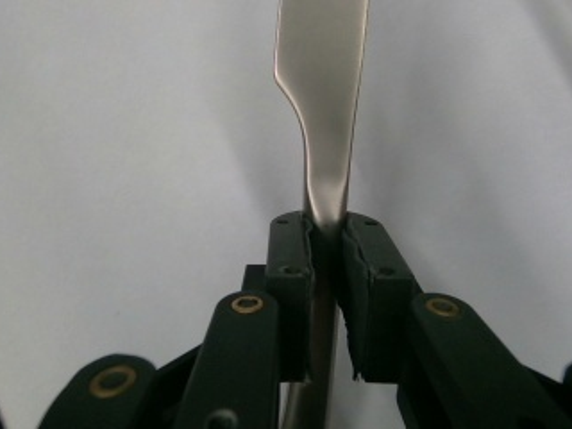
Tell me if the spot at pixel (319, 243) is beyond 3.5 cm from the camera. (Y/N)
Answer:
Y
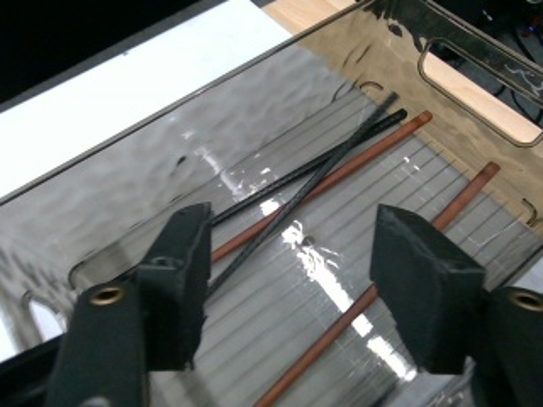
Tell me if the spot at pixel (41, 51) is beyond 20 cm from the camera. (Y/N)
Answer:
Y
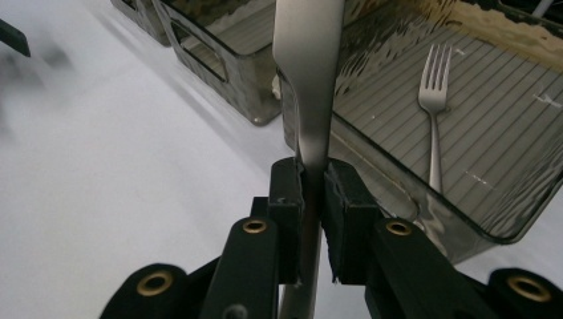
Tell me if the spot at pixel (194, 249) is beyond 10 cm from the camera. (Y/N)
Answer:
Y
